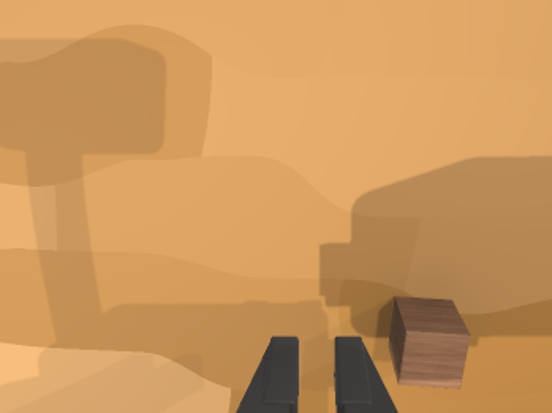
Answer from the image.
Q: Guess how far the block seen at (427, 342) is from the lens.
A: Around 18.5 centimeters
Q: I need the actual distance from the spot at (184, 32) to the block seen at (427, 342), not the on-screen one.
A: Around 14.7 centimeters
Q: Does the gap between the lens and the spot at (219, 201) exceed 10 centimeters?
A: Yep
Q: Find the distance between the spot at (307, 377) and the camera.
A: Around 22.4 centimeters
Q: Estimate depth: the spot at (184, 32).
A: Around 17.1 centimeters
